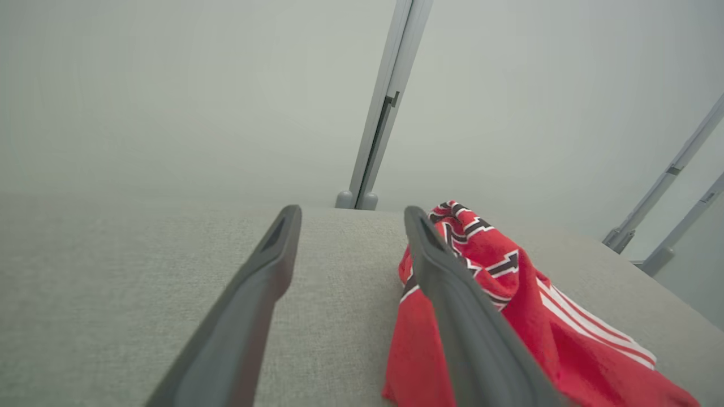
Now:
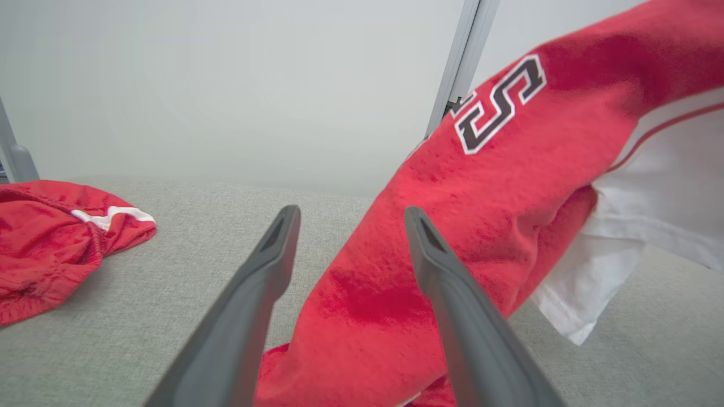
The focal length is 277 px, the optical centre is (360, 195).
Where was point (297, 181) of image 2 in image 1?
[222, 183]
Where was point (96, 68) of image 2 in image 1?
out of view
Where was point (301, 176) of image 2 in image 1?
[226, 177]
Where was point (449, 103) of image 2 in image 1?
[387, 98]
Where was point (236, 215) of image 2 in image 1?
[112, 247]
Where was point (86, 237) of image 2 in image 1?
out of view
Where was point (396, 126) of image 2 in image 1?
[332, 121]
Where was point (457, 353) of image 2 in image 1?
on the gripper
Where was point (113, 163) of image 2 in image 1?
out of view
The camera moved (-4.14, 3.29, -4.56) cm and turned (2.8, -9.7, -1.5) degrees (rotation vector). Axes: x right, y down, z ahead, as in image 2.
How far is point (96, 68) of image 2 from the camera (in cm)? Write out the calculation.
Match in image 1: out of view, so can't triangulate
Depth ~ 56.2 cm
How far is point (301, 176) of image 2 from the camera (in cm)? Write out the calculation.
Match in image 1: (226, 177)
Lens distortion: small
Without the rotation = (226, 177) rotated by (-2.8, 9.7, 1.5) degrees = (280, 189)
Shift in x = 280 - 301 = -21 px
Pixels from centre = 280 - 360 = -80 px
Depth = (focal length * move right - pixels from centre * move ahead) / shift = (277 * (-4.14) - (-80) * (-4.56)) / (-21) = (-1146.78 - 364.8) / (-21) = -1511.58 / (-21) = 72.0 cm
